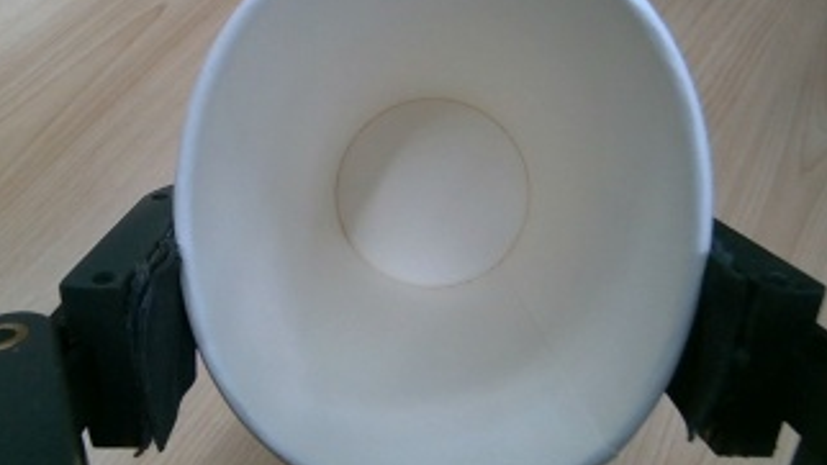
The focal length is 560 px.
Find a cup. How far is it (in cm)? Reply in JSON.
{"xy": [443, 201], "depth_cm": 13.4}
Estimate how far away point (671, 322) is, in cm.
8.0
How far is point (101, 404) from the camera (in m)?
0.071
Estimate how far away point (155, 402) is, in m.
0.073
